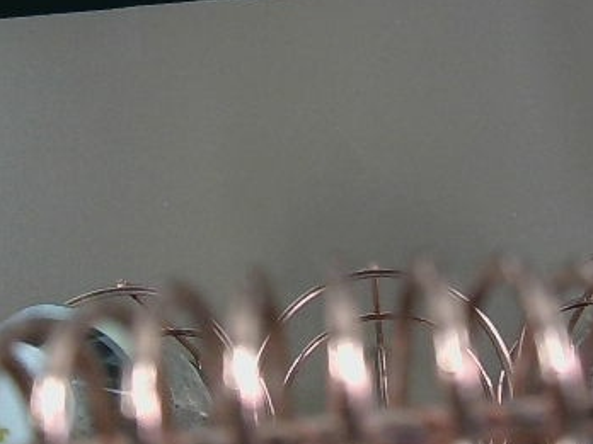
Taking depth into account, pixel x=552, y=34 and pixel x=304, y=79 are 13.9 cm apart.
Pixel x=568, y=114 and pixel x=293, y=65 are 15.0 cm apart.
Pixel x=568, y=114 lies at roughly 41.0 cm from the camera.
The camera depth at pixel x=222, y=247 is 40.5 cm.
Along the camera's viewing axis, pixel x=552, y=34 is 42.9 cm out.
Relative to the camera, pixel x=322, y=104 sits at a depth of 42.9 cm.
The range from the camera to pixel x=304, y=79 is 43.7 cm.
Looking through the camera, pixel x=103, y=266 is about 40.8 cm away.
